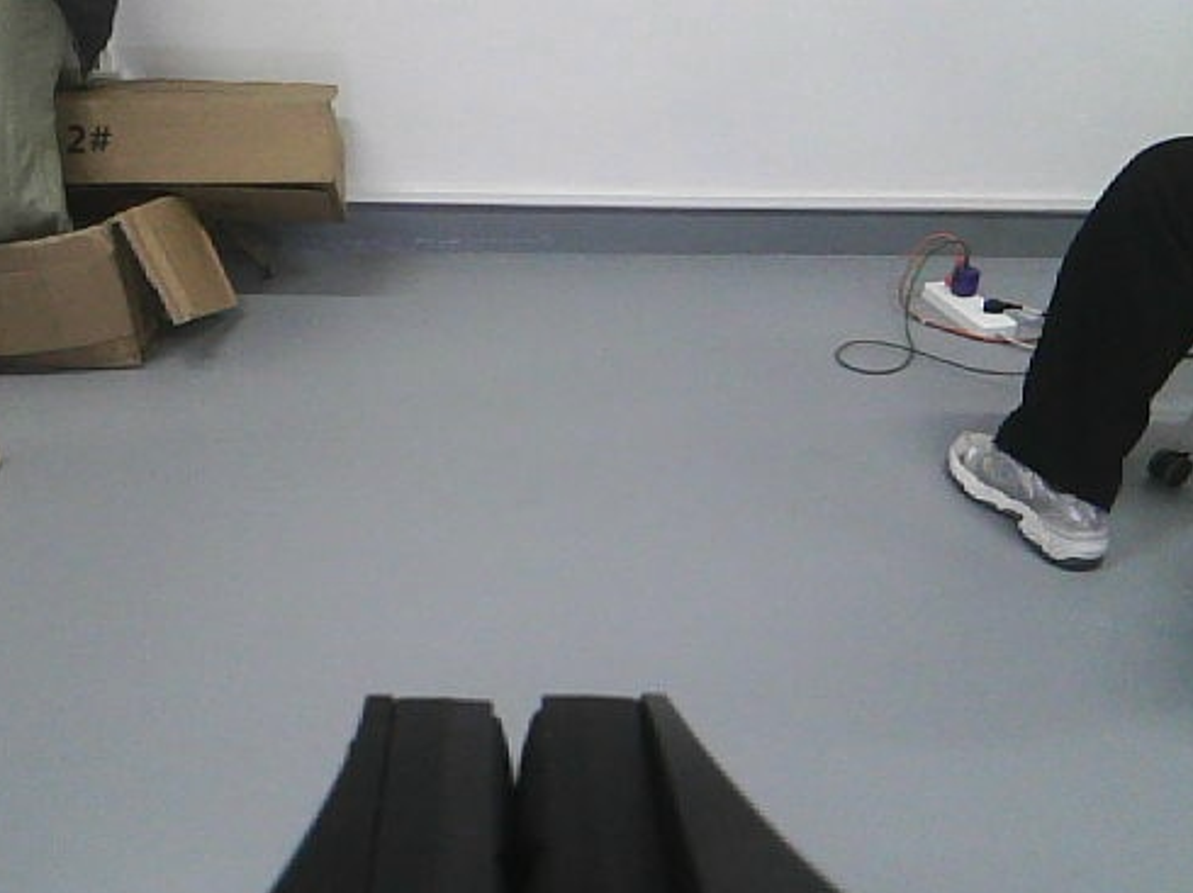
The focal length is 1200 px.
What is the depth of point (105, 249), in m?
2.026
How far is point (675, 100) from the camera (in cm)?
247.2
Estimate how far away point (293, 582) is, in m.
1.628
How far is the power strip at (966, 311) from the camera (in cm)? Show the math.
True span ≈ 18.7 cm
Edge pixels: (923, 296), (1015, 328)
Apparent span = sqrt((1015 - 923)^2 + (328 - 296)^2) = 97 px
Distance = focal length * true span / apparent span = 1200 * 18.7 / 97 = 231.3 cm
